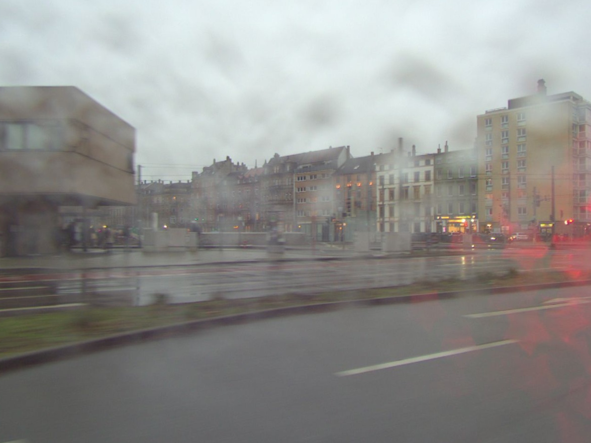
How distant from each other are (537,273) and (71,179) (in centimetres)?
1889

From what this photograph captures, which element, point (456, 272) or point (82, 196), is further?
point (82, 196)

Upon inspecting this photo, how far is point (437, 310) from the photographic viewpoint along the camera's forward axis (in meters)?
8.48

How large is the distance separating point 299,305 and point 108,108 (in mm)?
21842

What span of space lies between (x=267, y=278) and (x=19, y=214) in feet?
45.4

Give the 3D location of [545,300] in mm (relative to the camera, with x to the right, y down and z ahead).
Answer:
(4915, 1491, 9825)

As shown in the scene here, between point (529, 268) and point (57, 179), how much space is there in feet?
62.8

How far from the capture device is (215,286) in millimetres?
9492

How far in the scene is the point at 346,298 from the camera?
356 inches

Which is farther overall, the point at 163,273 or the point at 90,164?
the point at 163,273

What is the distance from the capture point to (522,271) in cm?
1398

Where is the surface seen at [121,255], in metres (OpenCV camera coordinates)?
(-8.40, 1.56, 23.23)

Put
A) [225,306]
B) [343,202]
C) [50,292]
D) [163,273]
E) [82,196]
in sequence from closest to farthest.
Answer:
[225,306] < [50,292] < [82,196] < [163,273] < [343,202]

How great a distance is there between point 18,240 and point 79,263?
6882 millimetres

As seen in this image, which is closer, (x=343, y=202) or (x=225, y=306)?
(x=225, y=306)

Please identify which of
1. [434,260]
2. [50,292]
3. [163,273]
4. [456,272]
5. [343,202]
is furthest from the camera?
[343,202]

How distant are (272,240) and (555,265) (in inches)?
626

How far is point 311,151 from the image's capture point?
41323mm

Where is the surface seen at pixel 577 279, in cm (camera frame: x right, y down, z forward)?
(748, 149, 1334)

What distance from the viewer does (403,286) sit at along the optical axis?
1175cm

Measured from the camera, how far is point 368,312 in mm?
8171

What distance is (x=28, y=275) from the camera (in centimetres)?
2386

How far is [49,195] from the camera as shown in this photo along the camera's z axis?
79.9 ft
